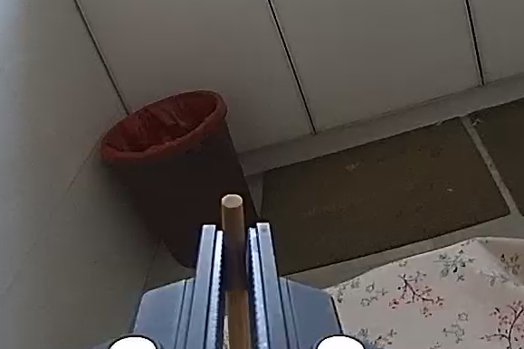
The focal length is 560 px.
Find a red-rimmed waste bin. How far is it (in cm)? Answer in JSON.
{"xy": [168, 151], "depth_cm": 98.2}
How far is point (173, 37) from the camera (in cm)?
119.4
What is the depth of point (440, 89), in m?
1.197
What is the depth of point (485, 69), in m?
1.163
